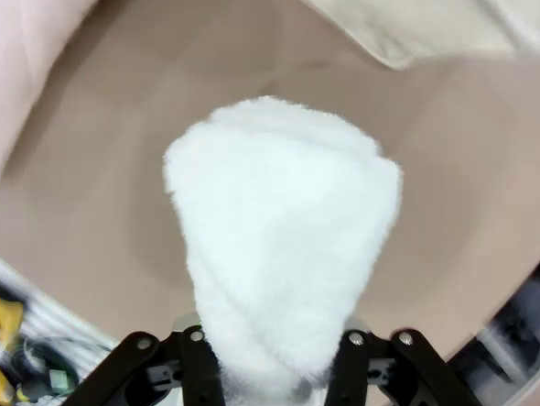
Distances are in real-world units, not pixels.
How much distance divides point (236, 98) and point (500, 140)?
23.2 centimetres

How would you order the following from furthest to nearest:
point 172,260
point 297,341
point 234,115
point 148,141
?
point 172,260 > point 148,141 > point 234,115 > point 297,341

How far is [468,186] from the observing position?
0.853 feet

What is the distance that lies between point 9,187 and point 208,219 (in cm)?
21.5

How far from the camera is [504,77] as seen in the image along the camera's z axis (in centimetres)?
22.6

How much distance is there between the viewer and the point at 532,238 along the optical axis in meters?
0.303

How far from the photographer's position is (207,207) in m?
0.095

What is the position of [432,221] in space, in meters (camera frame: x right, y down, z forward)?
(0.141, 0.015, 0.267)

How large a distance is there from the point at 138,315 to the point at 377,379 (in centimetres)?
22.0

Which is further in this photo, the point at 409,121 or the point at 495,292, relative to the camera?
the point at 495,292

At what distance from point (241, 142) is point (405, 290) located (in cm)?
25.8

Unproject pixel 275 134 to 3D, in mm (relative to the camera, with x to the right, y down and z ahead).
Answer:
(2, -22, 103)

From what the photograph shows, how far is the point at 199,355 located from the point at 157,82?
6.70 inches

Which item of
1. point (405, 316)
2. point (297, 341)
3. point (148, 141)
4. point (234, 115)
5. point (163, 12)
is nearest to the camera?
point (297, 341)

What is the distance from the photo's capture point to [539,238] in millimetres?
306

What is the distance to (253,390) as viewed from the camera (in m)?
0.094

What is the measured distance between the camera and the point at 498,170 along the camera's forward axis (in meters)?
0.259

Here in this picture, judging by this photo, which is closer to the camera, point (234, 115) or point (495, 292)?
point (234, 115)

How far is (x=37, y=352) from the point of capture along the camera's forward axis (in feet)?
1.346

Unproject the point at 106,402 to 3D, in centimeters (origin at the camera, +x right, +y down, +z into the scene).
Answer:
(-4.4, 5.3, 7.0)

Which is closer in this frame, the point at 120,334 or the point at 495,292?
the point at 120,334

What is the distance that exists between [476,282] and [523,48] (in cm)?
24.6

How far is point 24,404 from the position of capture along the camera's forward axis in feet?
1.475
